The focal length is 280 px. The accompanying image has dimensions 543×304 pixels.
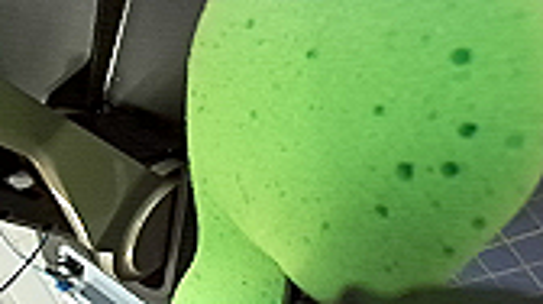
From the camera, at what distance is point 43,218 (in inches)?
7.66

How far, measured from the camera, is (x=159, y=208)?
0.257 m

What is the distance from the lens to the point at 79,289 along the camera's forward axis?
1.321 ft

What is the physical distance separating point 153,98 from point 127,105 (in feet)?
0.141

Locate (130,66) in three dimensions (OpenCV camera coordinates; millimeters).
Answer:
(-165, -110, 350)

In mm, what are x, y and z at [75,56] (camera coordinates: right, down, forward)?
(-230, -120, 344)

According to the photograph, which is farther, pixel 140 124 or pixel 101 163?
pixel 140 124

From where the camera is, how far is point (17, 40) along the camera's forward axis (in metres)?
0.390

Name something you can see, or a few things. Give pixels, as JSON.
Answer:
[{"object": "bright green sponge", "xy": [357, 147]}]

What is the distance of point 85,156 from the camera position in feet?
0.640

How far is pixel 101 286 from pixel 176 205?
244 mm

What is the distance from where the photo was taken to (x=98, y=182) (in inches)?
8.18

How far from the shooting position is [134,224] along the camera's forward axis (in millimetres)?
242

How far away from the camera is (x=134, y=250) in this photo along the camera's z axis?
0.822 feet

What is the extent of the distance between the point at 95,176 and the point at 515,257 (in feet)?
2.018

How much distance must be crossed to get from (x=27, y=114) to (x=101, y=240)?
0.363 feet

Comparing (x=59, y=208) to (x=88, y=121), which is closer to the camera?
(x=59, y=208)
